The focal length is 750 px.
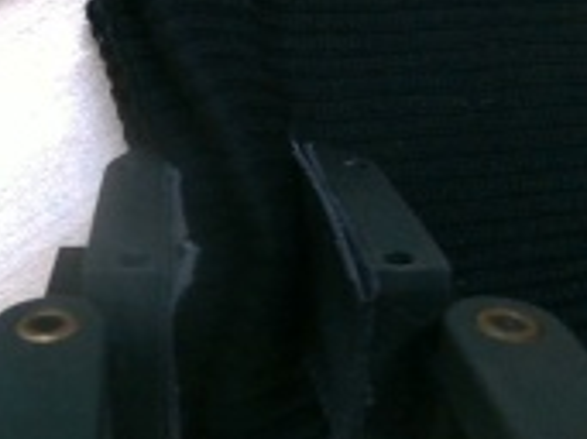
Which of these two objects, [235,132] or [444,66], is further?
[444,66]

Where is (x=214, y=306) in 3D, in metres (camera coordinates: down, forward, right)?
(0.011, 0.091, -0.010)

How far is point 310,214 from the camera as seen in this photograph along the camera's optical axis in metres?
0.092

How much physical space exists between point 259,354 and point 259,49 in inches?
1.53

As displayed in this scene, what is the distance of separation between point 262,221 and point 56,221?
0.035 m

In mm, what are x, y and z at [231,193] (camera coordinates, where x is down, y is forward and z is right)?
(-3, 91, -8)

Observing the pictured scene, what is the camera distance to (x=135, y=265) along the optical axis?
0.073 m

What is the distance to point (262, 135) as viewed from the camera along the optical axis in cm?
9.4

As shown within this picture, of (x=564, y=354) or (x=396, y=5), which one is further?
(x=396, y=5)

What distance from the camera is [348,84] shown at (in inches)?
4.00

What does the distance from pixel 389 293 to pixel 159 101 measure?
1.48 inches

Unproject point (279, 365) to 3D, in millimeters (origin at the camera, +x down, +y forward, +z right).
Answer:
(18, 94, -2)

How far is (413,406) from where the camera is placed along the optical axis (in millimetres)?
82

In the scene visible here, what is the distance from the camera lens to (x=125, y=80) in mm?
97

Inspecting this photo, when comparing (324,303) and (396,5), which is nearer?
(324,303)

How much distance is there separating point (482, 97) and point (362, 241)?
0.156 ft

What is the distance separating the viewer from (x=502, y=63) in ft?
0.430

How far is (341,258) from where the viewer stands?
0.269ft

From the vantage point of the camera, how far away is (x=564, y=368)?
7.0 centimetres
